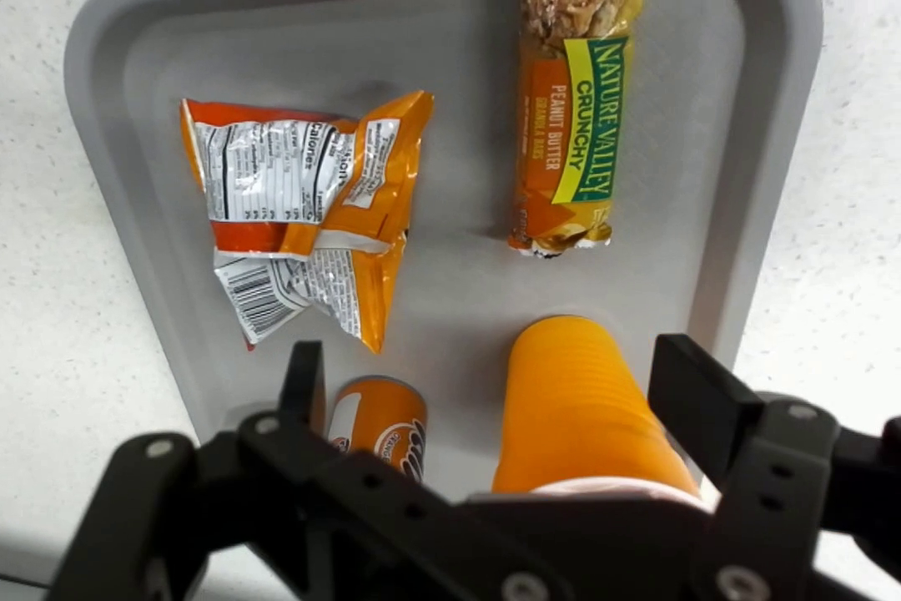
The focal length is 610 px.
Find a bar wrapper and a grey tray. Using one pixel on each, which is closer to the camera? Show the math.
Bar wrapper: at (573, 36), depth ≈ 21.8 cm
Grey tray: at (324, 55), depth ≈ 26.1 cm
Depths: 21.8 < 26.1
Closer to the camera: bar wrapper
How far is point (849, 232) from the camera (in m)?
0.277
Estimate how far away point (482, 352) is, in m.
0.340
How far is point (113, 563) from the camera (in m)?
0.080
